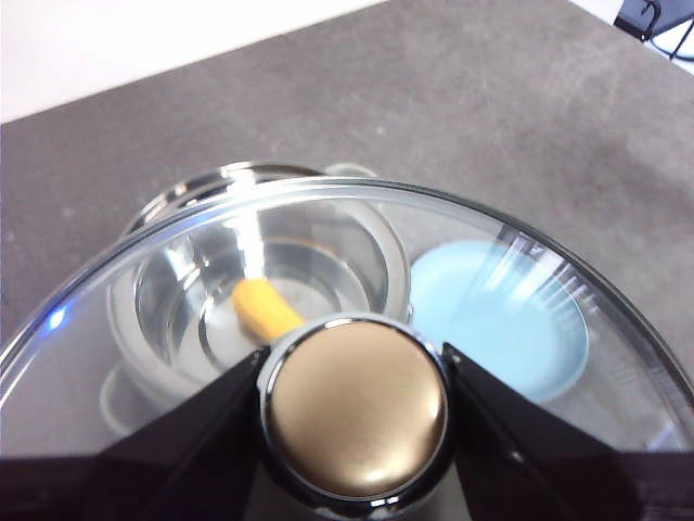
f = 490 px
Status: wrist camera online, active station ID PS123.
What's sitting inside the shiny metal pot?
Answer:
A yellow-orange, elongated object
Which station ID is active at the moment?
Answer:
PS123
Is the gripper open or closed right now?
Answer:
The gripper looks closed around the knob of a glass lid.
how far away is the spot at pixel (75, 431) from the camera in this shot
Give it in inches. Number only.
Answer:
6.1
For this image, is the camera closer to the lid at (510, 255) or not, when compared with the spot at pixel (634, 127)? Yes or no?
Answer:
yes
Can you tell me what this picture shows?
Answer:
A gripper holds a clear glass lid by its round knob above a dark grey table, with a metal pot containing a yellow-orange object and a light blue plate seen through the glass.
